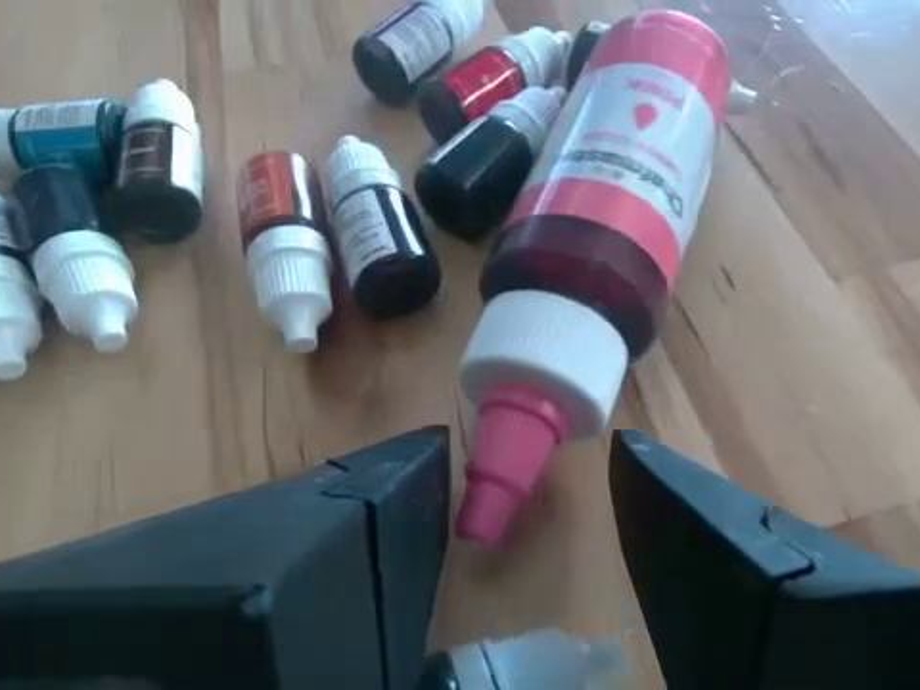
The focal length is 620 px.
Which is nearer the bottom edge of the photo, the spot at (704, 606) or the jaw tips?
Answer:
the spot at (704, 606)
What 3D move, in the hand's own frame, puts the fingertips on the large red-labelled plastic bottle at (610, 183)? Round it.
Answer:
1 cm right, 4 cm up and 2 cm forward
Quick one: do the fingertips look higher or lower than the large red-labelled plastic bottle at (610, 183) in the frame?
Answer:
lower
